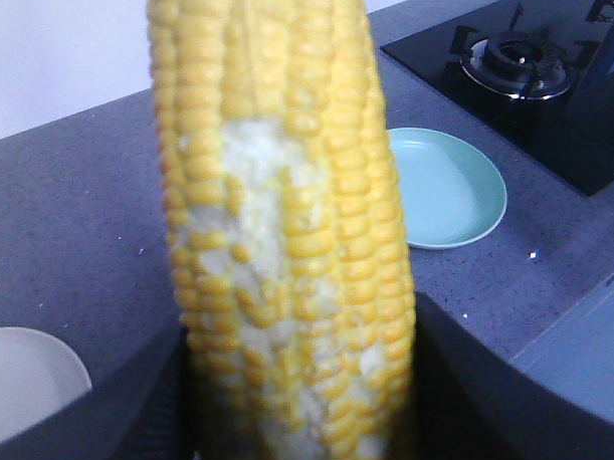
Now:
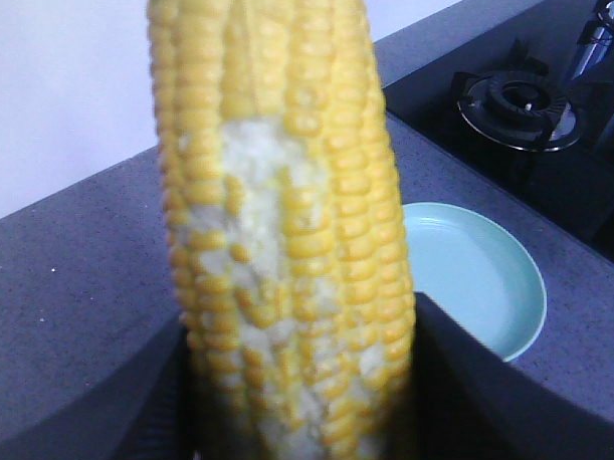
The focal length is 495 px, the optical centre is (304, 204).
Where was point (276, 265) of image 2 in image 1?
moved
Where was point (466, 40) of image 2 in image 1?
[477, 7]
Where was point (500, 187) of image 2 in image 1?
[486, 125]
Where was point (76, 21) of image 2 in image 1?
out of view
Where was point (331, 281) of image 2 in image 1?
moved
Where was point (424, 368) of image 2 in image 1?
on the gripper
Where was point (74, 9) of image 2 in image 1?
out of view
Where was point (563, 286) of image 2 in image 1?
[527, 202]
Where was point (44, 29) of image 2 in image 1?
out of view
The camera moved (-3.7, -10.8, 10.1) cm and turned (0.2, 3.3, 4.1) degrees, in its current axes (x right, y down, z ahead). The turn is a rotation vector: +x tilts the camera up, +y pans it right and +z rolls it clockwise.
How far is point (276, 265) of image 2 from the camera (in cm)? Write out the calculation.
Match in image 1: it moved, so can't triangulate
Estimated depth: about 8.6 cm
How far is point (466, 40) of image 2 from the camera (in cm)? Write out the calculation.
Match in image 1: (477, 7)
Lens distortion: small
With the camera's turn undone = (477, 7) rotated by (-0.2, -3.3, -4.1) degrees = (431, 2)
Shift in y = 2 - 40 = -38 px
Pixels from centre = 2 - 204 = -202 px
Depth = (focal length * move down - pixels from centre * move ahead) / shift = (495 * (-10.8) - (-202) * 10.1) / (-38) = (-5346 - (-2040.2)) / (-38) = -3305.8 / (-38) = 87.0 cm
